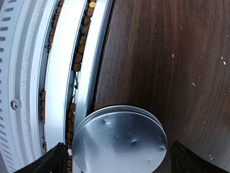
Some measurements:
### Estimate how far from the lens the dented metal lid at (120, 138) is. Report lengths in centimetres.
From the lens, the dented metal lid at (120, 138) is about 8.5 centimetres away.

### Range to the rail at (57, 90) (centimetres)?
In camera coordinates, the rail at (57, 90) has a depth of 9.5 centimetres.

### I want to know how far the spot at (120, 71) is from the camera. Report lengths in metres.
In this image, the depth of the spot at (120, 71) is roughly 0.094 metres.

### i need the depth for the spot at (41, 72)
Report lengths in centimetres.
Along the camera's viewing axis, the spot at (41, 72) is 9.2 centimetres out.

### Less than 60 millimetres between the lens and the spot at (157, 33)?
no

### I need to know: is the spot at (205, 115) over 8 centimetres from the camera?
yes

